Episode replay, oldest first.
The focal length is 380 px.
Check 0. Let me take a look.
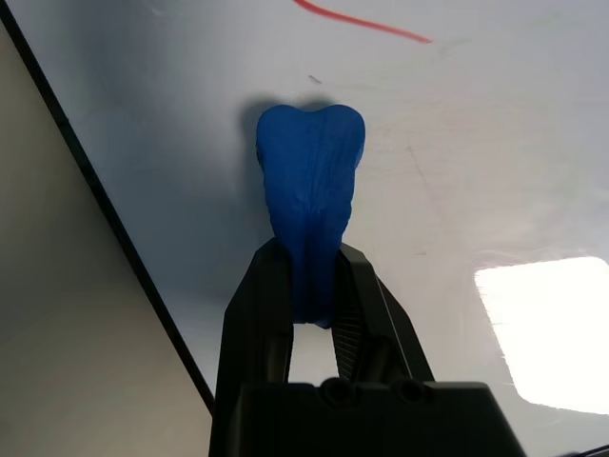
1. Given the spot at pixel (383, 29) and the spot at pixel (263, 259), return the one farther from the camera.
the spot at pixel (383, 29)
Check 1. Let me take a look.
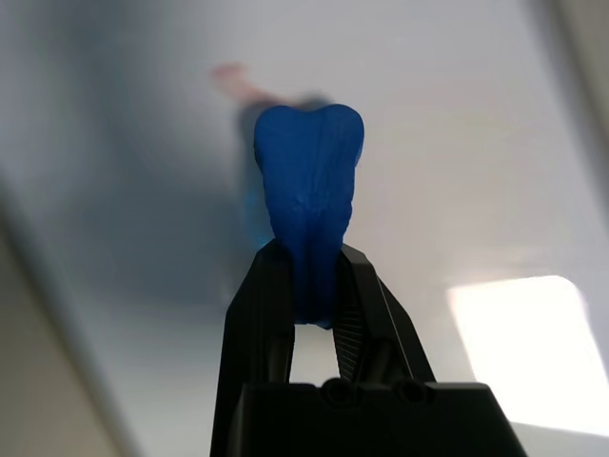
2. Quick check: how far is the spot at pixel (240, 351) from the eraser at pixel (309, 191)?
60 mm
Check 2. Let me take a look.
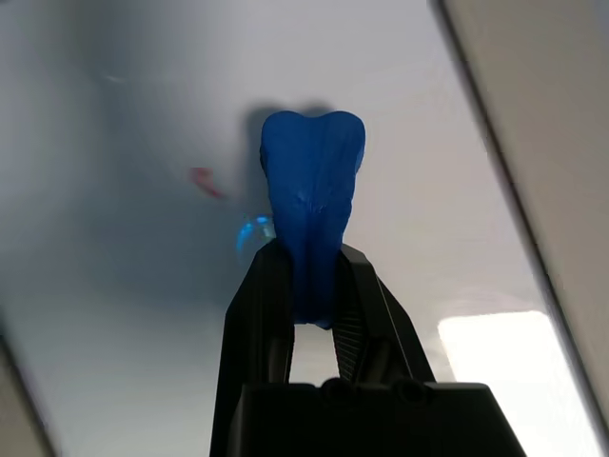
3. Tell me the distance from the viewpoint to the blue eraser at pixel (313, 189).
123 mm
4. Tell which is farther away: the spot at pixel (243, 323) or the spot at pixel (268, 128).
the spot at pixel (268, 128)
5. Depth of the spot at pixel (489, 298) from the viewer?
176 mm
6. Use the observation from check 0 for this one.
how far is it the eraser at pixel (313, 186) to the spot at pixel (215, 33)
69 mm
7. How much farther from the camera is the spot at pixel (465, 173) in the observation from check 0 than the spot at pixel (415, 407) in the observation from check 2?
92 mm
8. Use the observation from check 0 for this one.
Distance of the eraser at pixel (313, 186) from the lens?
121 mm
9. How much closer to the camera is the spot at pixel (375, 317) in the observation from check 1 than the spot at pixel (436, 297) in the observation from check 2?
84 mm
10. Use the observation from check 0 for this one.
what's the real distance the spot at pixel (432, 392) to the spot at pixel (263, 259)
58 mm
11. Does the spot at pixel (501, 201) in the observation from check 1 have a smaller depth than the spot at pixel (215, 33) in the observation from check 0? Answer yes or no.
no
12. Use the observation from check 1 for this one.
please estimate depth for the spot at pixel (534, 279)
170 mm
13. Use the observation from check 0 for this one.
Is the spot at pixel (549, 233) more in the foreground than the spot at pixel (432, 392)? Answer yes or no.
no
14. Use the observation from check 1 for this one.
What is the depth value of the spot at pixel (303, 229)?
118 mm
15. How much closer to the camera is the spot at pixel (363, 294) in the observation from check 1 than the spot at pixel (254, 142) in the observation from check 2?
59 mm
